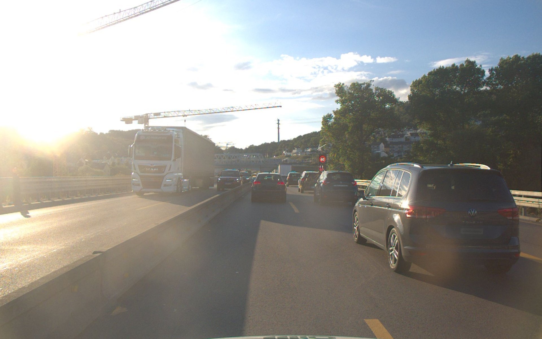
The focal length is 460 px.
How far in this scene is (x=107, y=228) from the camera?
11.5 metres

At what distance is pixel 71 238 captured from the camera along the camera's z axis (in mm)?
9825

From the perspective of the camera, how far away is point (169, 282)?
617cm

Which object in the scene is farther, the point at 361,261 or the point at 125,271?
the point at 361,261

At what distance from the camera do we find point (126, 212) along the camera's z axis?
16.0m

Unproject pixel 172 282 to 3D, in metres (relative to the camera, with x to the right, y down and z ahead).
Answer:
(-1.39, 1.49, 6.18)

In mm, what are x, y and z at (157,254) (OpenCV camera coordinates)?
(-1782, 1259, 6869)

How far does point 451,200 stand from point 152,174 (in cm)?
2265

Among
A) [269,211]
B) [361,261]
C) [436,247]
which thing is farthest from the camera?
[269,211]

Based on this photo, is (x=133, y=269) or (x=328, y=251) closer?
(x=133, y=269)

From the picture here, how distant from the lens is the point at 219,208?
15867mm

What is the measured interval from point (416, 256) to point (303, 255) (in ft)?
8.31

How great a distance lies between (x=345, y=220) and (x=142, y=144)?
16.3m

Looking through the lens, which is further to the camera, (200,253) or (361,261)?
(200,253)

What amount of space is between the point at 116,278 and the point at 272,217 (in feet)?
32.1

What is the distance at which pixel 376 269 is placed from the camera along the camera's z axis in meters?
7.11

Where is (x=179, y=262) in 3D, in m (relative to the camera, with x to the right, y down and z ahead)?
(-1.55, 1.49, 7.41)

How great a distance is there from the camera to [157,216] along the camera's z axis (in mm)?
14729

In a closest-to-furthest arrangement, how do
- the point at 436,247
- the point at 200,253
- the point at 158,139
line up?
the point at 436,247
the point at 200,253
the point at 158,139

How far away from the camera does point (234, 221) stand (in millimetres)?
13498

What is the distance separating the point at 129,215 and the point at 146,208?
270 centimetres

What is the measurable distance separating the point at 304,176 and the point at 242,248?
23.5 metres

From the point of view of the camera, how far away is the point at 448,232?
5844mm
